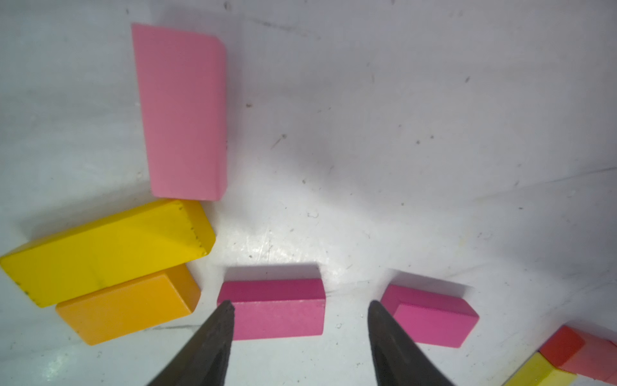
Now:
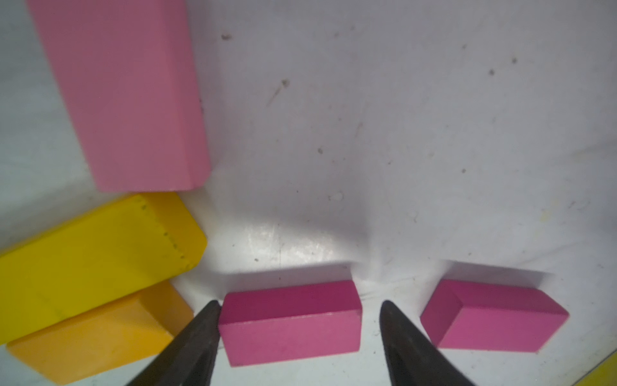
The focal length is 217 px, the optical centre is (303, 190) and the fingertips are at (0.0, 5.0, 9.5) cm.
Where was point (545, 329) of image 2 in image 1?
[464, 329]
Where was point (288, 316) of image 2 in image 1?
[271, 300]
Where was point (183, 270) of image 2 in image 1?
[199, 256]
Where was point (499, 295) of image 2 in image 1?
[431, 299]
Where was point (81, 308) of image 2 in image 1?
[118, 280]
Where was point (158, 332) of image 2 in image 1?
[176, 302]
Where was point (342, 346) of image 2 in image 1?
[309, 330]
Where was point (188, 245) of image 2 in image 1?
[205, 238]
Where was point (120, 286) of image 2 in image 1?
[150, 265]
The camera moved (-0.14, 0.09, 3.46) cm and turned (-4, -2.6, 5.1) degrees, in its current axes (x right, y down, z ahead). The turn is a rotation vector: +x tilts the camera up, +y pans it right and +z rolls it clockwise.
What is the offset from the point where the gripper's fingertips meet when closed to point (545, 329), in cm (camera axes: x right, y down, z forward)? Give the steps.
Same point in image 1: (464, 329)
Lens distortion: small
Corrected for the turn = (464, 329) rotated by (4, 2.6, -5.1) degrees = (484, 298)
Shift in x = 484 - 545 = -61 px
Pixels from centre = 484 - 303 = 181 px
Depth = (focal length × move right - pixels from centre × move ahead) / shift = (217 × (-0.14) - 181 × 3.46) / (-61) = (-30.38 - 626.26) / (-61) = -656.64 / (-61) = 10.8 cm
Right of the camera ≈ 12.1 cm
Down from the camera ≈ 6.5 cm
Offset = (right, down, depth) - fingertips = (12.1, 6.5, 10.8) - (0.0, 5.0, 9.5) = (12.1, 1.5, 1.3) cm
Would the fingertips close on that exact spot? no
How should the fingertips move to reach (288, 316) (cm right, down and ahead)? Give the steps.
Same point in image 1: (271, 300)
Lens distortion: small
Corrected for the turn = (271, 300) rotated by (4, 2.6, -5.1) degrees = (291, 283)
Shift in y = 283 - 316 = -33 px
Pixels from centre = 283 - 190 = 93 px
Depth = (focal length × move down - pixels from centre × move ahead) / shift = (217 × 0.09 - 93 × 3.46) / (-33) = (19.53 - 321.78) / (-33) = -302.25 / (-33) = 9.2 cm
Right of the camera ≈ -0.6 cm
Down from the camera ≈ 5.0 cm
Offset = (right, down, depth) - fingertips = (-0.6, 5.0, 9.2) - (0.0, 5.0, 9.5) = (-0.6, 0.0, -0.3) cm
Would the fingertips close on that exact spot? yes
